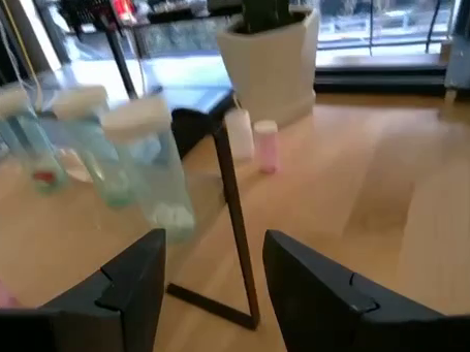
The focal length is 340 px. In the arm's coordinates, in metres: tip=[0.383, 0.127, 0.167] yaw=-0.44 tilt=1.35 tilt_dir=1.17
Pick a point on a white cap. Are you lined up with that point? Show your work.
White cap: pixel (141, 118)
Going straight down, the gripper lands: below the image
Gap right in the image ~ -0.021 m
Gap up in the image ~ 0.038 m
Image right, in the arm's axes = (cos(yaw), sin(yaw)) = (cos(-0.44), sin(-0.44)) = (0.905, -0.426)
Image up, in the arm's axes = (-sin(yaw), cos(yaw)) = (0.426, 0.905)
Move = gap right * image right + gap up * image up = -0.021 * (0.905, -0.426) + 0.038 * (0.426, 0.905) = (-0.003, 0.043) m
Target = tip + move = (0.383, 0.127) + (-0.003, 0.043) = (0.380, 0.170) m
Distance to move = sqrt((-0.003)**2 + 0.043**2) = 0.043 m
Lined up (within 0.02 m)? 0.043 >= 0.02, so no
